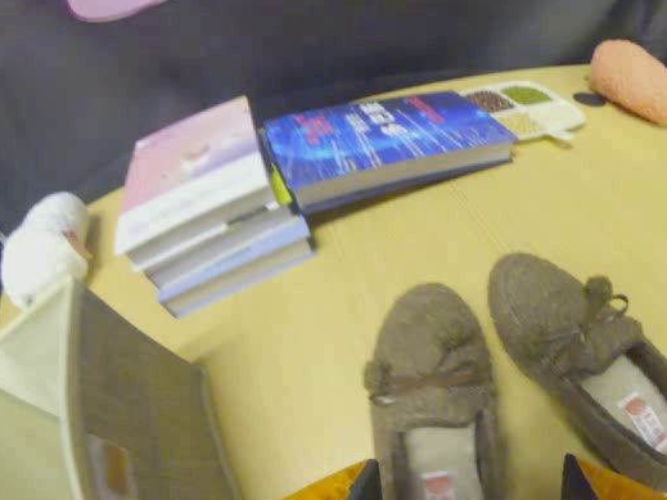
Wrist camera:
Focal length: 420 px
Let me know the depth of point (598, 357). Round it.
Answer:
In this image, the depth of point (598, 357) is roughly 21 cm.
Which has the lower depth value, point (531, 481) or point (136, 333)?
Answer:
Depth-wise, of point (531, 481) and point (136, 333), the nearer is point (531, 481).
In the actual world, point (598, 357) is how far from point (136, 333)? Round it.
Answer:
In the real scene, point (598, 357) and point (136, 333) are separated by 31 cm, point to point.
I'd like the distance from the camera to point (233, 189). Round it.
Answer:
The distance from the camera to point (233, 189) is 38 cm.
Let me check the distance from point (595, 374) to point (134, 232). Round it.
Answer:
From point (595, 374) to point (134, 232) it is 41 cm.
Let me know the depth of point (134, 232). Round it.
Answer:
The camera is separated from point (134, 232) by 38 cm.
